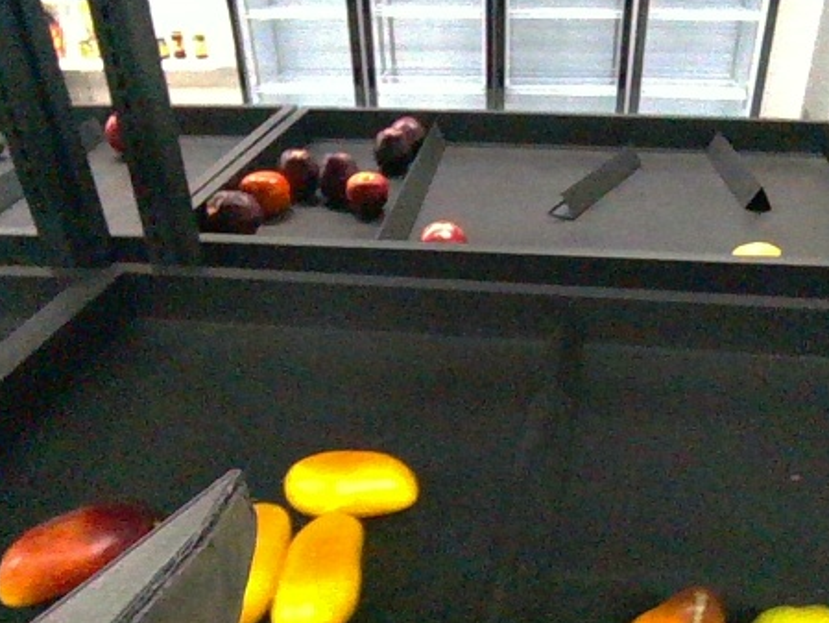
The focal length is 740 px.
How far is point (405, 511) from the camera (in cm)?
67.9
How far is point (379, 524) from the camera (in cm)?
66.4
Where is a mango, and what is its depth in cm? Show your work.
Location: (362, 483)
Opposite edges: (285, 484), (418, 484)
Span in the image = 418 - 285 = 133 px
True span ~ 11.9 cm
Depth = focal length * true span / span in the image = 740 * 11.9 / 133 = 66.2 cm
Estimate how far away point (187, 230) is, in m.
0.979
